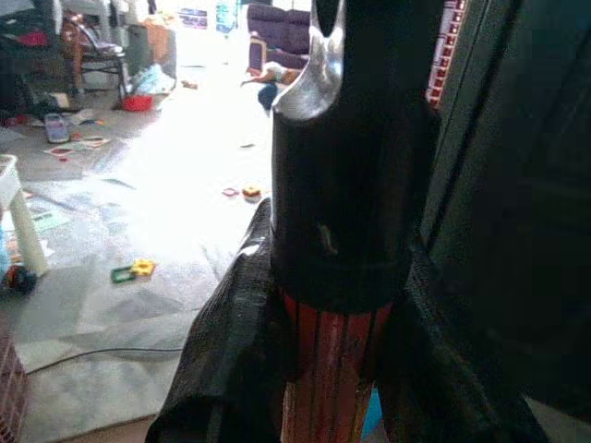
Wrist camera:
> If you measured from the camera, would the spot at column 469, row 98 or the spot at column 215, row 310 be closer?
The spot at column 215, row 310
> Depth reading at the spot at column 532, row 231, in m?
0.840 m
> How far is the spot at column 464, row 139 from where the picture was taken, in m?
0.835 m
